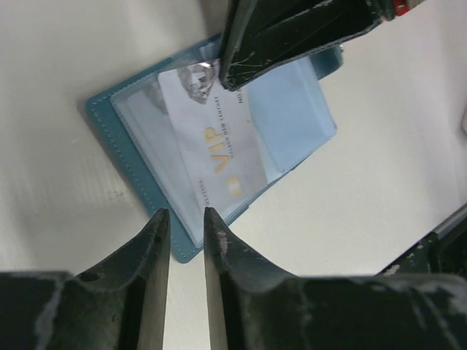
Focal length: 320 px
the pale credit card @ <209, 116> depth estimate: 7.2 inches
true length of the pale credit card @ <209, 116>: 3.4 inches
